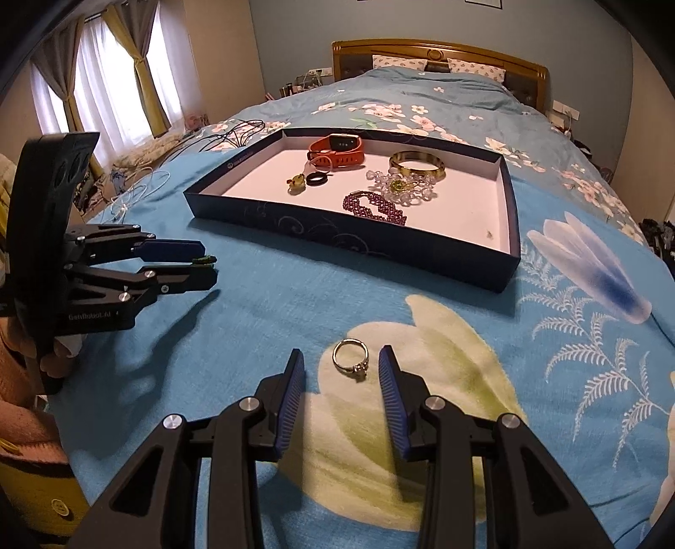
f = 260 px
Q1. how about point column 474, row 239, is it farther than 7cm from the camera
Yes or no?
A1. Yes

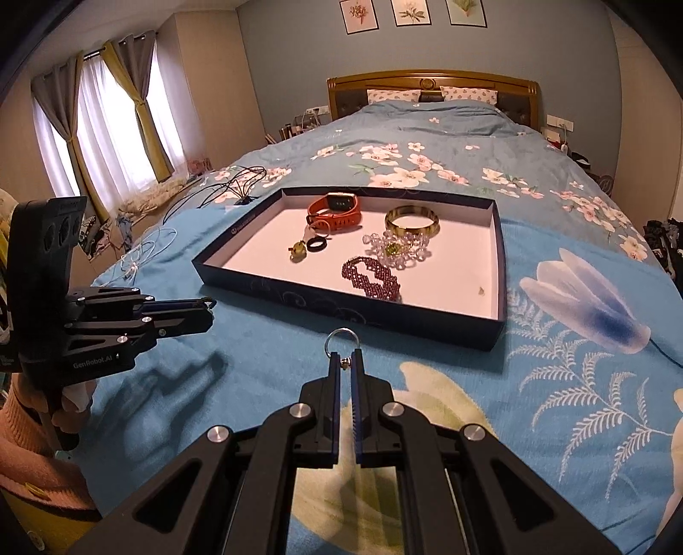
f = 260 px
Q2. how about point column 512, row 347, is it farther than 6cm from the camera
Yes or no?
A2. Yes

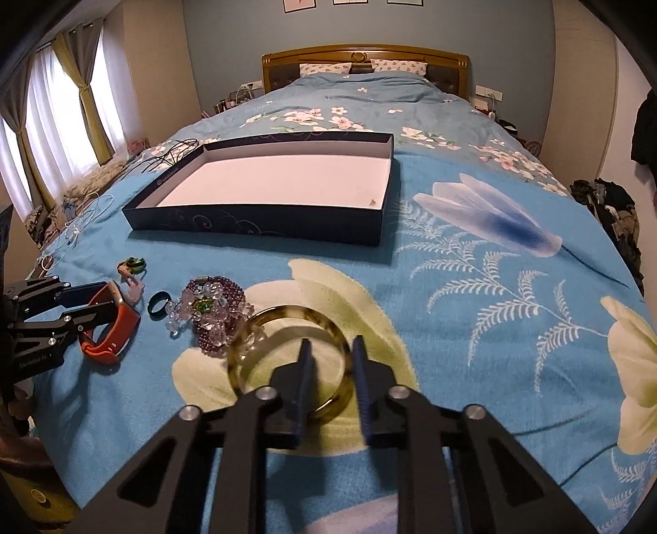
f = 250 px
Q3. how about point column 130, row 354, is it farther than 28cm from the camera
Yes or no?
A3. No

